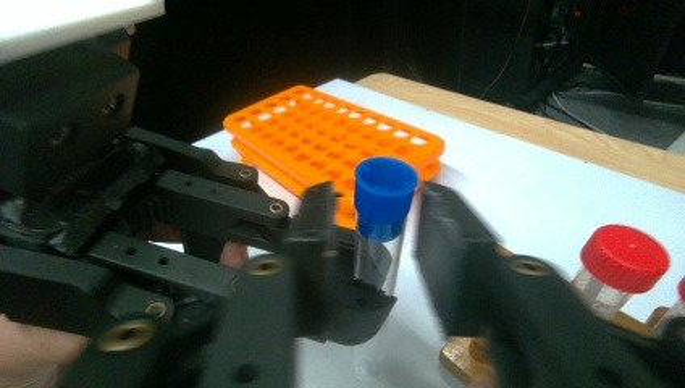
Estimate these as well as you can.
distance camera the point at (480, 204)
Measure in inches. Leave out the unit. 12.7
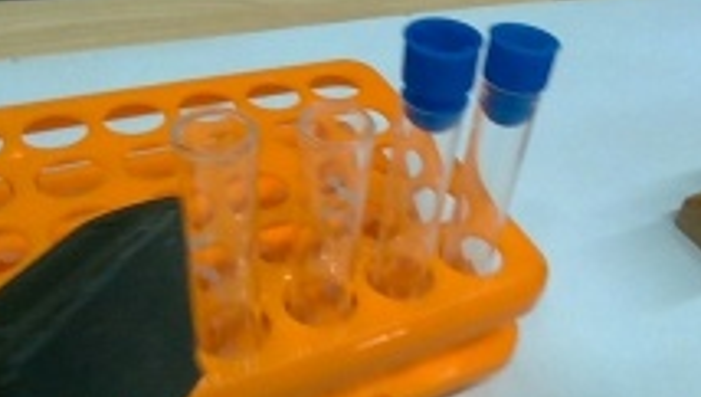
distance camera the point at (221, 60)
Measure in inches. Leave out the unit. 13.9
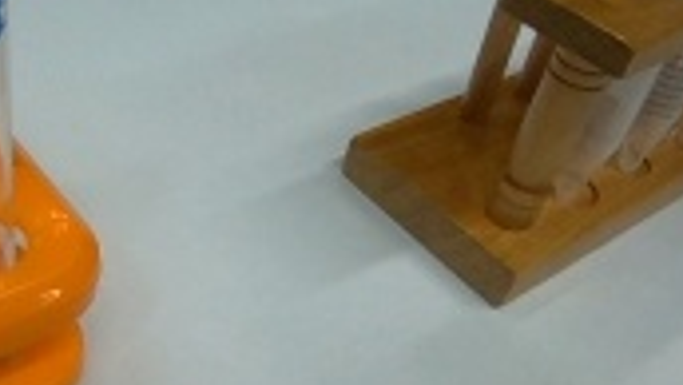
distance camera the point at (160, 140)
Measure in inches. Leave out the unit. 10.7
